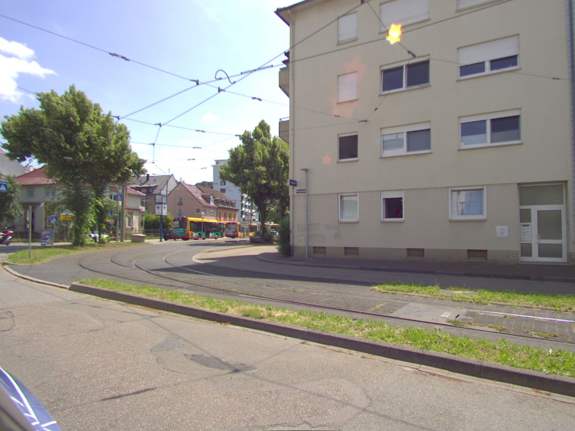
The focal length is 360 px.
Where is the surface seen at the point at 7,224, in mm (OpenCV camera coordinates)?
(-37623, 1146, 50106)

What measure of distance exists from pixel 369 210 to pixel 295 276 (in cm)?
630

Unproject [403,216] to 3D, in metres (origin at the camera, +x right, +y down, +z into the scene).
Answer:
(6.51, 0.07, 19.75)

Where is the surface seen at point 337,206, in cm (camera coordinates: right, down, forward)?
(259, -45, 1820)

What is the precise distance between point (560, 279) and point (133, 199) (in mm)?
60604

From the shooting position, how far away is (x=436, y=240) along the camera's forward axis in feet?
51.1

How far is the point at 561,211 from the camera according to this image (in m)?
13.8

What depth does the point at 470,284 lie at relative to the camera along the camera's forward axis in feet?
34.8

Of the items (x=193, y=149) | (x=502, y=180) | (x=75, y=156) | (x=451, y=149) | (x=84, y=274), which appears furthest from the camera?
(x=75, y=156)

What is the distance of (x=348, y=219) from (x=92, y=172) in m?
20.3

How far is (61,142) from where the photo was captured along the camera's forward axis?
2521cm

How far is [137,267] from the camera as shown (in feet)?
52.1

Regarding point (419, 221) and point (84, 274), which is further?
point (419, 221)

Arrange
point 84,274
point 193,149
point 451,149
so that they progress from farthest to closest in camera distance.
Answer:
point 193,149, point 451,149, point 84,274

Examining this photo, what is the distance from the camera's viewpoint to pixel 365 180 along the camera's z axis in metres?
17.4

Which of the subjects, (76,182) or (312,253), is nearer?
(312,253)

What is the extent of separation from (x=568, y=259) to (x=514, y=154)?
4500 mm

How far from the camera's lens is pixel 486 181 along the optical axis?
14.6 meters

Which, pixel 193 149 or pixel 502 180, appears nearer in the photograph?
pixel 502 180

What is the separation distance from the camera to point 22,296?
8.67 metres

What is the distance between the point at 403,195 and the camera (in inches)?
649

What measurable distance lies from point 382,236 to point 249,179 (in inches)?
934

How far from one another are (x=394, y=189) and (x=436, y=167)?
2.11m
